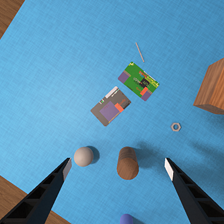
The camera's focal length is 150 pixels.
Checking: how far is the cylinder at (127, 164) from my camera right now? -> About 259 mm
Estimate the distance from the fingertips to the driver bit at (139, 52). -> About 269 mm
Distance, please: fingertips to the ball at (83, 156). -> About 169 mm
